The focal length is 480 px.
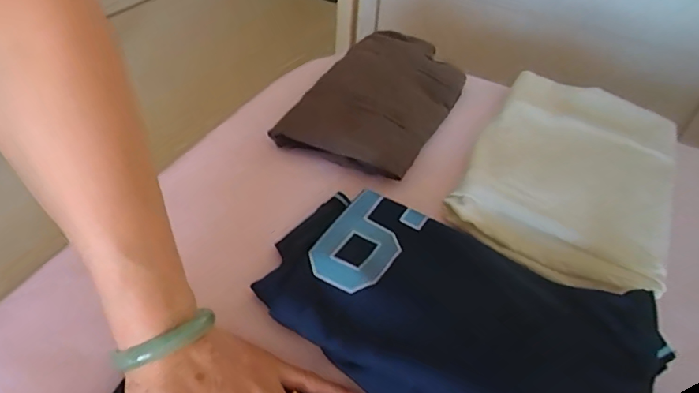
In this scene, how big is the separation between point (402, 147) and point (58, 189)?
1.037 ft

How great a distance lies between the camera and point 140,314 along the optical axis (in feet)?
0.928

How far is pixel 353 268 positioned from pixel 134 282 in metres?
0.151

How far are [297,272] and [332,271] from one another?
0.030 metres

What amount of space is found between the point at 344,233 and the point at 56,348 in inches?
8.73

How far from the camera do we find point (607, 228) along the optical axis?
43.5 centimetres

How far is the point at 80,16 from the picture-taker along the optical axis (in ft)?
0.768

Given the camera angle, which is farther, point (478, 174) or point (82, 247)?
point (478, 174)

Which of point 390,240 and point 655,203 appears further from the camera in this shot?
point 655,203

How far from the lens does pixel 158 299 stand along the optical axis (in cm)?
28.7

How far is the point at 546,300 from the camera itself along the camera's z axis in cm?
35.0

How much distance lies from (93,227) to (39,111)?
0.065 metres

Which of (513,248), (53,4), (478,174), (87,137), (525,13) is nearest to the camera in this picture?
(53,4)

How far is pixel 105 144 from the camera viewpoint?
25.2cm

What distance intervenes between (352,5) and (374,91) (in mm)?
644

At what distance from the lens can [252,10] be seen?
211.4 centimetres

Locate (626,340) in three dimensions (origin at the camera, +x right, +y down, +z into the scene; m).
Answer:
(0.184, 0.096, 0.321)

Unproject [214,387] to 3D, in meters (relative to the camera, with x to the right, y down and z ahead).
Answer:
(-0.082, 0.117, 0.294)

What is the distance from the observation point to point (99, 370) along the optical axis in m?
0.331

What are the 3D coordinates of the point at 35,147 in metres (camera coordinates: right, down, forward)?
(-0.158, -0.024, 0.242)

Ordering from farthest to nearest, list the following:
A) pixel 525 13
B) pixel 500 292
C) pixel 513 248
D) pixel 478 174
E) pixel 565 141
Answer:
pixel 525 13
pixel 565 141
pixel 478 174
pixel 513 248
pixel 500 292

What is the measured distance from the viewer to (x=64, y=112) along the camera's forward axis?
23.6cm

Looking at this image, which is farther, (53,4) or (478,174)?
(478,174)
